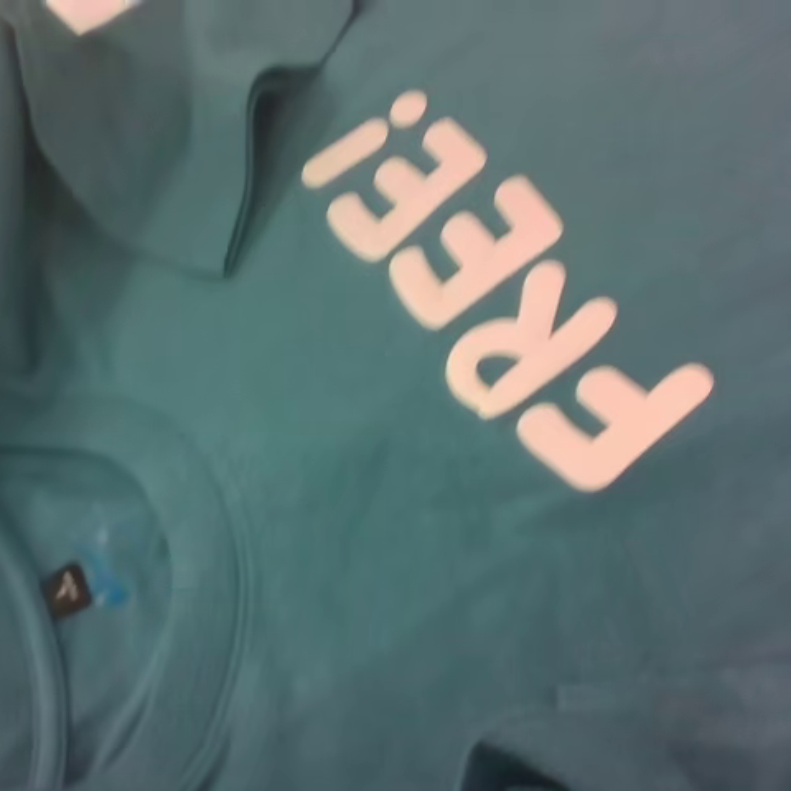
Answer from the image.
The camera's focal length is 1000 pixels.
Planning a pinch grasp on the small dark neck label at (65,589): how wide is it?
Probably around 0.015 metres.
